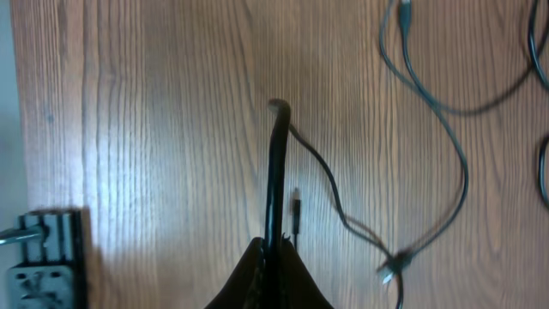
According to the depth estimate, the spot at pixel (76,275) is 11.7 inches from the camera.
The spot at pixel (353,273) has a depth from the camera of 12.9 inches.
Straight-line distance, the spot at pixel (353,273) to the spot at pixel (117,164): 12.0 inches.
